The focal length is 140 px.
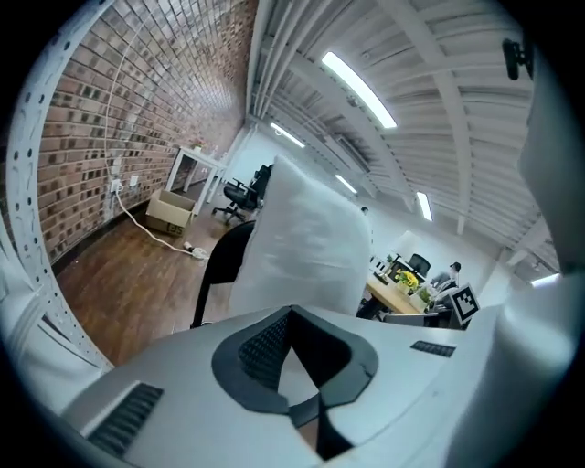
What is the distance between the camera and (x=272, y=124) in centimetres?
345.2

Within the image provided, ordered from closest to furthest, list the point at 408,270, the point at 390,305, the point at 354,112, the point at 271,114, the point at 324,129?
the point at 390,305 → the point at 408,270 → the point at 354,112 → the point at 324,129 → the point at 271,114

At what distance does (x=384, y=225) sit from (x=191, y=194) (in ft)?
18.747

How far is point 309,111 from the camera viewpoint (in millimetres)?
2929

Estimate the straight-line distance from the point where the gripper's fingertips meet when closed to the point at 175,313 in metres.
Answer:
0.953

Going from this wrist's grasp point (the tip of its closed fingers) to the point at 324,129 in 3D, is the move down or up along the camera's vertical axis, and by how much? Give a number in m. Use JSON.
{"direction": "up", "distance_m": 2.852}

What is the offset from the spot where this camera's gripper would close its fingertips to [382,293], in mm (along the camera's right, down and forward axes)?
(422, 245, 456)

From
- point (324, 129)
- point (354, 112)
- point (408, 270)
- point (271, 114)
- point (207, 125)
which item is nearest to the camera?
point (408, 270)

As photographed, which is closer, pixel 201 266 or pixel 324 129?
pixel 201 266

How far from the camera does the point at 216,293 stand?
926 millimetres

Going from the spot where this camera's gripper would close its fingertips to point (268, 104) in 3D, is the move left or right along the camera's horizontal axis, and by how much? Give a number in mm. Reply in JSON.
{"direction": "left", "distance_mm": 650}

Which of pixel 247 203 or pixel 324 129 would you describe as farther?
pixel 324 129

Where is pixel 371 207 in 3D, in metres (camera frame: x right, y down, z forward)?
(3.124, -0.972, 5.040)

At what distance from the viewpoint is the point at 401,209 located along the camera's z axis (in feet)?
13.764

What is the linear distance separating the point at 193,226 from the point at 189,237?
0.254 meters

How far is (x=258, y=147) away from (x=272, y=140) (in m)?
0.588

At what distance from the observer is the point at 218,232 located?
1.684 metres

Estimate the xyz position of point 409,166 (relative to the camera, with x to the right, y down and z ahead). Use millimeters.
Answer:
(2820, -1585, 2563)

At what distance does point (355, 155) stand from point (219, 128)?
3.409m

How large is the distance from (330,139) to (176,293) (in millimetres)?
4167

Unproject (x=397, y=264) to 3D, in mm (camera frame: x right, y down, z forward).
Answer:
(1310, 410, 1480)

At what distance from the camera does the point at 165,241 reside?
3.210 feet

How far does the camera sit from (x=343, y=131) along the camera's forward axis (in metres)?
3.008

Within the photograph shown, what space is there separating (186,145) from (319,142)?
11.496 feet

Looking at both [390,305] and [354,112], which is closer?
[390,305]

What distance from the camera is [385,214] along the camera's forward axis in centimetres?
458.8

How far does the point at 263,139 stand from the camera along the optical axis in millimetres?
4325
